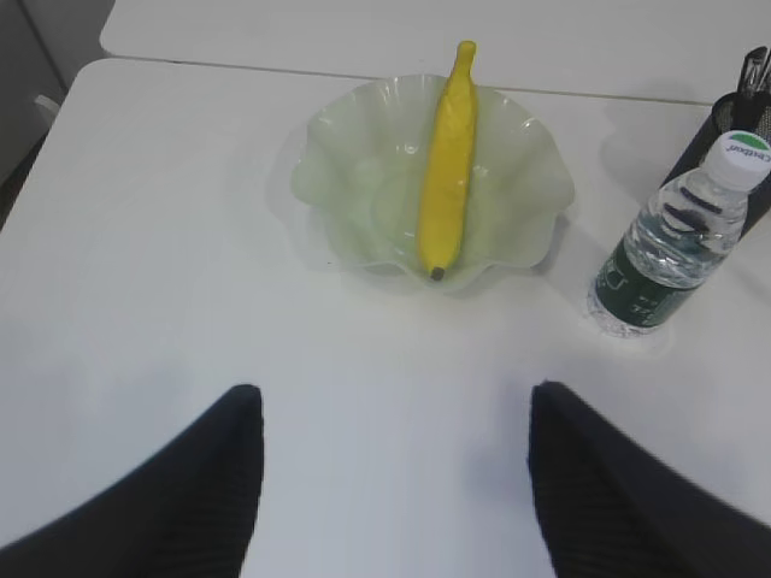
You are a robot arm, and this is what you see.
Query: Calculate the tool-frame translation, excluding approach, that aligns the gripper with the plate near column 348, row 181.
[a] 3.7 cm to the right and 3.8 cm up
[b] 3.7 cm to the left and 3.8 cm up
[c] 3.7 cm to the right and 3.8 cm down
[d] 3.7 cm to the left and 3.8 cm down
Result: d
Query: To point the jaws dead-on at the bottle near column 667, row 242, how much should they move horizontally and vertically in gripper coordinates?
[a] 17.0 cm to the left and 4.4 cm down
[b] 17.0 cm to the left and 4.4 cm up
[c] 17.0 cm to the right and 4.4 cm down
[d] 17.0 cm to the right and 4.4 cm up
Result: c
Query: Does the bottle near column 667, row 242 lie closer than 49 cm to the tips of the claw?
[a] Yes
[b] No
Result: a
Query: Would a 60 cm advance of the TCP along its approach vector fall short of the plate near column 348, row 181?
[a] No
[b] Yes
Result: a
